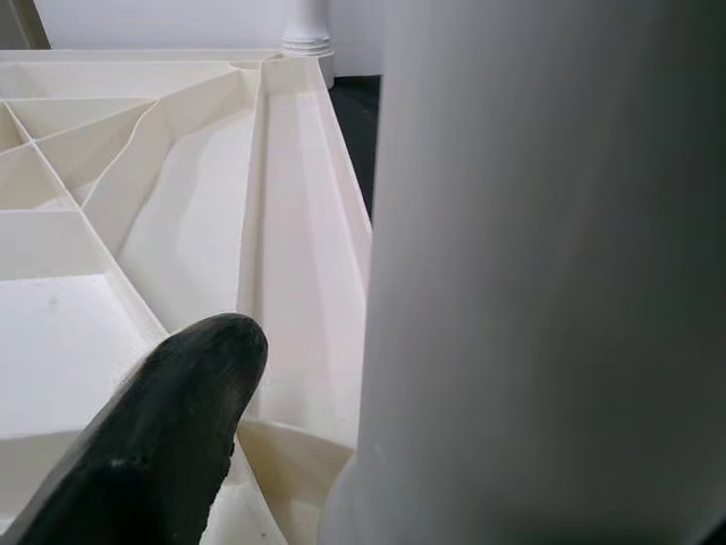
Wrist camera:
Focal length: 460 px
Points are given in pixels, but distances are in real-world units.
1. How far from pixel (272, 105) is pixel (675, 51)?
Approximately 35.9 centimeters.
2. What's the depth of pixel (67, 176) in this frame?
Approximately 26.1 centimeters.
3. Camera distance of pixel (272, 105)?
Approximately 39.1 centimeters.
